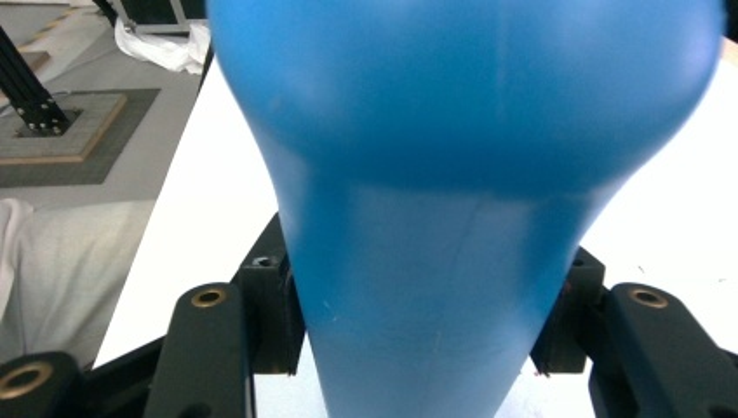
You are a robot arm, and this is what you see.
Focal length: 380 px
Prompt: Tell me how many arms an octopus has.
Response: An octopus has eight arms.

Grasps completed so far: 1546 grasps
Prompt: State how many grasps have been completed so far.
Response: 1546 grasps

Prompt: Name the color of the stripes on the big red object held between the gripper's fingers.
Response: It's plain blue, with no stripes.

Prompt: From the camera's point of view, how much farther is the point at (26,188) than the blue bottle near (434,218)?
Response: 112.5 centimetres

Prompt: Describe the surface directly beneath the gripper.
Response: A plain white tabletop.

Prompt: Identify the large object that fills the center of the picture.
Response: It is a smooth, rounded object that narrows toward the bottom, possibly a bottle.

